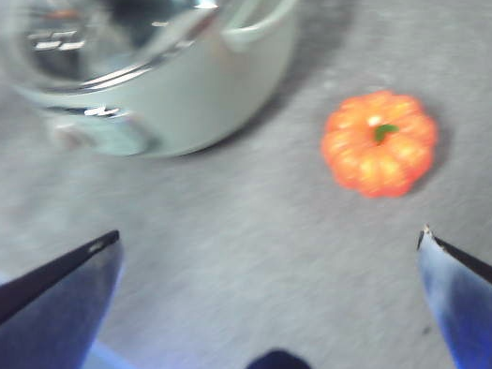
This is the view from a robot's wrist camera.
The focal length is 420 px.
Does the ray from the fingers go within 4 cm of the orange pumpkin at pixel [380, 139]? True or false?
false

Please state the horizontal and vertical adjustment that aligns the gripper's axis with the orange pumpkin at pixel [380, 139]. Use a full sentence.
The in-plane displacement from the gripper axis to the orange pumpkin at pixel [380, 139] amounts to 7.9 cm right and 2.3 cm down.

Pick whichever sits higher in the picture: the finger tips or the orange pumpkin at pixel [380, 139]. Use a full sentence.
The orange pumpkin at pixel [380, 139] is higher in the picture.

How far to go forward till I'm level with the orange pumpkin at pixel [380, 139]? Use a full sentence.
Depth-wise, along the approach, the orange pumpkin at pixel [380, 139] lies in front of the fingers by 17.5 cm.

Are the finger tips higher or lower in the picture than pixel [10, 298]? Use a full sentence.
In the picture, the finger tips appear higher than pixel [10, 298].

